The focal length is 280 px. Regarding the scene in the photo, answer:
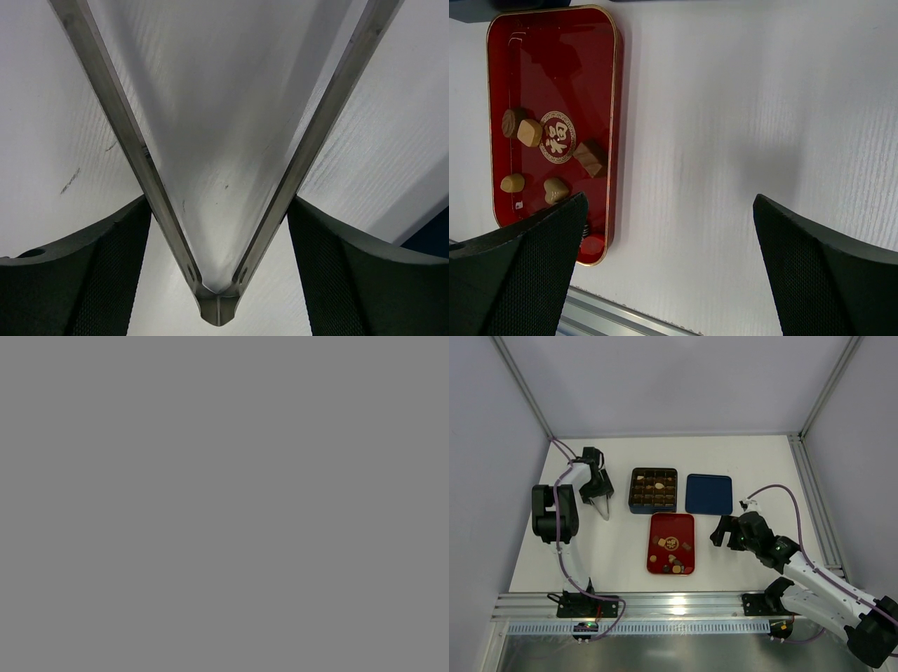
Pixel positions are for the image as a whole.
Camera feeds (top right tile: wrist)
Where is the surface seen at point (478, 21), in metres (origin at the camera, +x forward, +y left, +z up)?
(0.312, 0.225, 0.168)

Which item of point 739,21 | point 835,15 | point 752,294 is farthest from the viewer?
point 752,294

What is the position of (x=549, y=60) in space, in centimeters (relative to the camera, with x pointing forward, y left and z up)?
(27.7, 12.7, 10.8)

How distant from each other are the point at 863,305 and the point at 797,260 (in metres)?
0.03

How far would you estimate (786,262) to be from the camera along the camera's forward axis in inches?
4.23

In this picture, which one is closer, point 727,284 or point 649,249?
point 727,284

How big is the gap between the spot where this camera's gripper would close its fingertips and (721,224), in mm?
93

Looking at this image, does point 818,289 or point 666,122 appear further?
point 666,122

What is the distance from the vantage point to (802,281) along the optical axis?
94 millimetres

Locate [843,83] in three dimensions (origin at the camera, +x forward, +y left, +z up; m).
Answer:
(0.178, -0.110, 0.056)

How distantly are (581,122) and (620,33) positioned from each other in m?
0.09

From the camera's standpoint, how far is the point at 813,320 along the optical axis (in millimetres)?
87

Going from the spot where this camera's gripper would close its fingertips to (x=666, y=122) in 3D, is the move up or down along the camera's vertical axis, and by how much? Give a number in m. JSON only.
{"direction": "up", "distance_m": 0.057}

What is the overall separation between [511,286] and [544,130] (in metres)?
0.24

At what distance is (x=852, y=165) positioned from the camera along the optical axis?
182 mm

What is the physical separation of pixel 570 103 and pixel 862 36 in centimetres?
24.6

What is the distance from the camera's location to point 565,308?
324mm

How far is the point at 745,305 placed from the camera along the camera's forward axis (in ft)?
0.75

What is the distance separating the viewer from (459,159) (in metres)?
0.37

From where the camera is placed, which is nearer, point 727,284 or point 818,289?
point 818,289

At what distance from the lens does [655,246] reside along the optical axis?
258 mm

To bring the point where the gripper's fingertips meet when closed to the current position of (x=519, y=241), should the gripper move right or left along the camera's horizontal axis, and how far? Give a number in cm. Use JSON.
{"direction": "left", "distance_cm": 4.6}

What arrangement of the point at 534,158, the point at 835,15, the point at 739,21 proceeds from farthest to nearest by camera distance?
1. the point at 534,158
2. the point at 739,21
3. the point at 835,15

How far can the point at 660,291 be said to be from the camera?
263 mm

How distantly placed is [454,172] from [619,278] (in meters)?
0.29

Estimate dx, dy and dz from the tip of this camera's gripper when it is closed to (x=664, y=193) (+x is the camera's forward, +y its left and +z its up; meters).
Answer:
(0.096, 0.006, -0.005)

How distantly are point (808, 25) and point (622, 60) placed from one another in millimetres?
147
